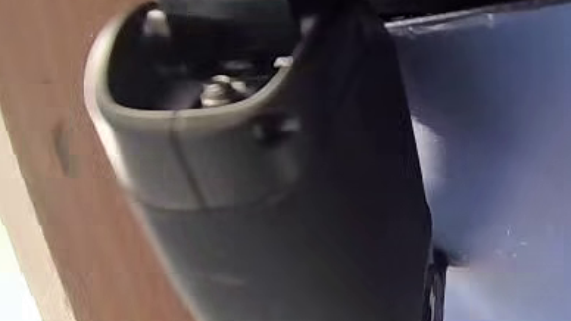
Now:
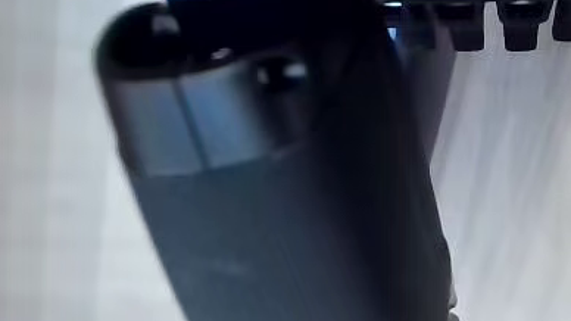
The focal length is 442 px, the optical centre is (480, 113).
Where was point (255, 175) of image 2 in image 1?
on the gripper
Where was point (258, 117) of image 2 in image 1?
on the gripper
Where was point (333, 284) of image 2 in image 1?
on the gripper
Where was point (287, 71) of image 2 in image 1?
on the gripper
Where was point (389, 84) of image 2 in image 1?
on the gripper
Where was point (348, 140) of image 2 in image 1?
on the gripper
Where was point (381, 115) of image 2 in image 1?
on the gripper
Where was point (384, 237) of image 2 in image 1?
on the gripper
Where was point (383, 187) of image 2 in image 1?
on the gripper
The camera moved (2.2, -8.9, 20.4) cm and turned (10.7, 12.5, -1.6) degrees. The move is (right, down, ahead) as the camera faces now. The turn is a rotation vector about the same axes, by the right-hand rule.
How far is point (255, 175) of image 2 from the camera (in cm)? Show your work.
Match in image 1: it moves with the camera, so can't triangulate
Depth by eye ≈ 5.0 cm
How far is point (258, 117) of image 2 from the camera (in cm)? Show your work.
Match in image 1: it moves with the camera, so can't triangulate
Depth by eye ≈ 4.8 cm
